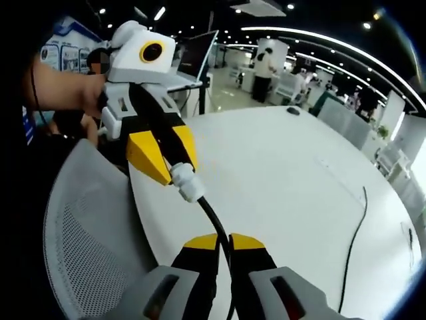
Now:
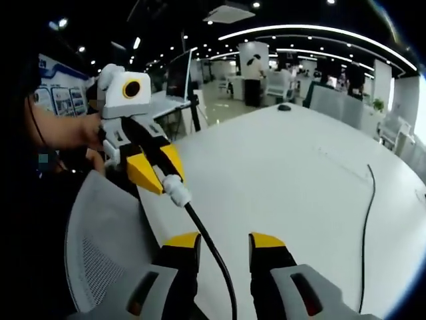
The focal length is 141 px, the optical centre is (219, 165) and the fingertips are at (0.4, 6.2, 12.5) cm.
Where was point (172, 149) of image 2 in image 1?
[186, 131]
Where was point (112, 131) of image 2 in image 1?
[116, 97]
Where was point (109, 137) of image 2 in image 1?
[111, 104]
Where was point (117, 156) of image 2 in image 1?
[117, 129]
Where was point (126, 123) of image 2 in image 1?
[134, 90]
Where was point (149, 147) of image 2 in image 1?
[159, 124]
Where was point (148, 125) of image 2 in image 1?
[160, 98]
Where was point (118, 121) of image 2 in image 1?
[126, 87]
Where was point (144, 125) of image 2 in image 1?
[155, 96]
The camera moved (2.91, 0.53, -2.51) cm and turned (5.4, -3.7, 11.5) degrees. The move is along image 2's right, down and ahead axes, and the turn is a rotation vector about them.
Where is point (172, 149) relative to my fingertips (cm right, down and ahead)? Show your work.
In image 1: (186, 131)
Lens distortion: too large to triangulate
Depth ~ 17.1 cm
Right of the camera ~ -6.0 cm
Down from the camera ~ -2.0 cm
From the fingertips = (right, down, depth) - fingertips = (-6.0, -2.0, 17.1) - (0.4, 6.2, 12.5) = (-6.4, -8.2, 4.6) cm
Between the fingers? no
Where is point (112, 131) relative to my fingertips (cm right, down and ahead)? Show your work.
In image 1: (116, 97)
Lens distortion: too large to triangulate
Depth ~ 14.0 cm
Right of the camera ~ -13.9 cm
Down from the camera ~ -4.5 cm
From the fingertips = (right, down, depth) - fingertips = (-13.9, -4.5, 14.0) - (0.4, 6.2, 12.5) = (-14.3, -10.7, 1.5) cm
Between the fingers? no
